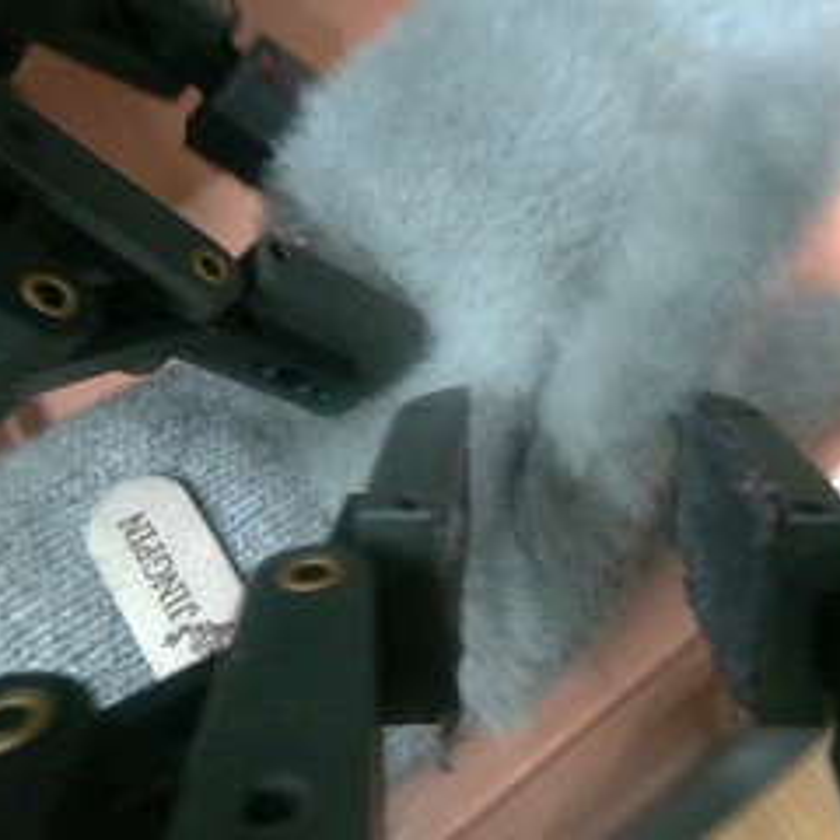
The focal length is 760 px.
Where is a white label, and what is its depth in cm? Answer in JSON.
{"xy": [162, 568], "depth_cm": 11.2}
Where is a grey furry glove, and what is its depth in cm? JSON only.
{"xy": [582, 194], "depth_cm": 12.5}
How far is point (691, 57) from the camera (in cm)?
11.6
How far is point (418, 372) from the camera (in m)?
0.113
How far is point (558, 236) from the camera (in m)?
0.124
